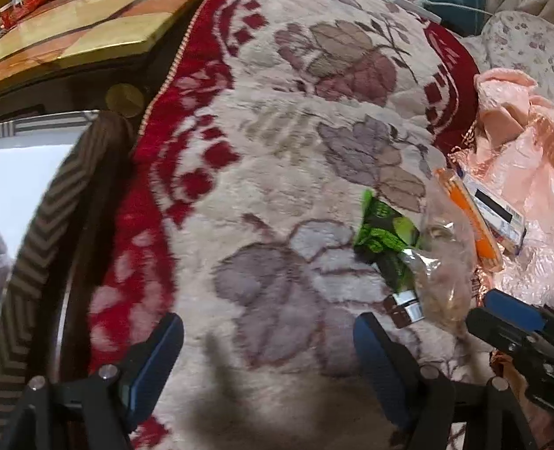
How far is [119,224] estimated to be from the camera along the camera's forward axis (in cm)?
18.5

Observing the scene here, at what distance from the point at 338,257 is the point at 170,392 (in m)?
0.14

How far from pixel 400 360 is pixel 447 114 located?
0.42m

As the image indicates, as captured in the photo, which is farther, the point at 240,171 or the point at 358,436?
the point at 240,171

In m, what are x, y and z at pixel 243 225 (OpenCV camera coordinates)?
(-0.023, 0.000, 0.190)

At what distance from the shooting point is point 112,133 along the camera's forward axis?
198mm

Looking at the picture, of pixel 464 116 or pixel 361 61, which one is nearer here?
pixel 361 61

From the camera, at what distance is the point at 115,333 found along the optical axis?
13.8 cm

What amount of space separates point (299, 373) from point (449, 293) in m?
0.11

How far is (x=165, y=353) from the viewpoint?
0.280 ft

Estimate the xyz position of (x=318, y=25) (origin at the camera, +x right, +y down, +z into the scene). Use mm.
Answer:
(58, -275, 293)

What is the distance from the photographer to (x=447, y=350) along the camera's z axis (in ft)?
0.52

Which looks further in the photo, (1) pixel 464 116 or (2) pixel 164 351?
(1) pixel 464 116

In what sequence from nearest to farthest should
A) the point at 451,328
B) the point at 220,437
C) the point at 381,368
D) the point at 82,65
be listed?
the point at 381,368
the point at 220,437
the point at 451,328
the point at 82,65

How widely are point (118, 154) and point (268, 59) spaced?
22.3 cm

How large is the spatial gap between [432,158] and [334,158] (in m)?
0.16

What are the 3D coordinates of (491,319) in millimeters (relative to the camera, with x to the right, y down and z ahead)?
(133, 55, 119)

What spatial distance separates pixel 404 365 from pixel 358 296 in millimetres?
101

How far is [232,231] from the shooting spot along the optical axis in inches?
7.34

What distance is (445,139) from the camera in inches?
14.42

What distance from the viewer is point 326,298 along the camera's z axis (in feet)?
0.56

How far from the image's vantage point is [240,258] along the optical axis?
0.18m

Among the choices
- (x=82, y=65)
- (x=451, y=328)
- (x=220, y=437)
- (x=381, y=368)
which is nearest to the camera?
(x=381, y=368)
